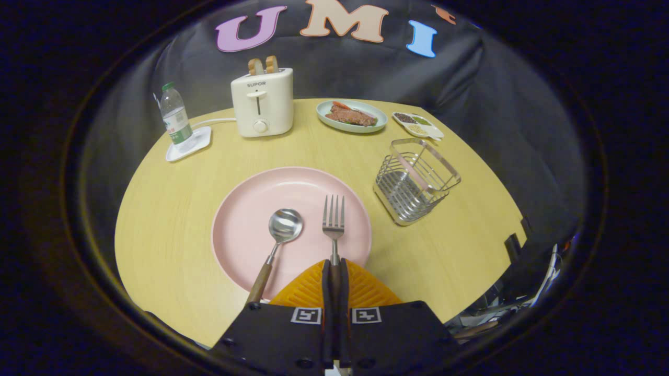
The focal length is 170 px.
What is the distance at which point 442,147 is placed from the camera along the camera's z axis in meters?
0.432

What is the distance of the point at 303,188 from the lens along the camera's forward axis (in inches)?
9.98

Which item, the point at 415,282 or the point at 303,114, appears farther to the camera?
the point at 303,114

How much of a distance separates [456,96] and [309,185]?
3.330ft

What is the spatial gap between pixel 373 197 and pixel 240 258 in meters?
0.224

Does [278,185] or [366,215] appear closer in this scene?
[366,215]

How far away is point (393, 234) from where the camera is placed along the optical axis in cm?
23.5

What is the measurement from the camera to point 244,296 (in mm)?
150

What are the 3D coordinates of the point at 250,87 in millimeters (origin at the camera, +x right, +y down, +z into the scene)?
(-162, -227, 223)

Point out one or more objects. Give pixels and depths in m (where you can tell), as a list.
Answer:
- small condiment dish (418, 125): 0.459 m
- white toaster (263, 102): 0.257 m
- empty wire cutlery holder (415, 180)
- pink plate (251, 209): 0.220 m
- fork (333, 216)
- water bottle (175, 117)

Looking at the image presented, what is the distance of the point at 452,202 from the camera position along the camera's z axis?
0.953ft

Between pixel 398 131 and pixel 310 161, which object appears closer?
pixel 310 161

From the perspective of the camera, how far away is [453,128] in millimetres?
823

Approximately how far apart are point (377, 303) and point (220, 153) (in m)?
0.398

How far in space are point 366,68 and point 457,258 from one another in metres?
0.799

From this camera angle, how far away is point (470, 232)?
24.6cm

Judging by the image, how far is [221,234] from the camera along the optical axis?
0.179 meters

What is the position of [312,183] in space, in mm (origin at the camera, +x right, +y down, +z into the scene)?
(-38, -21, 257)
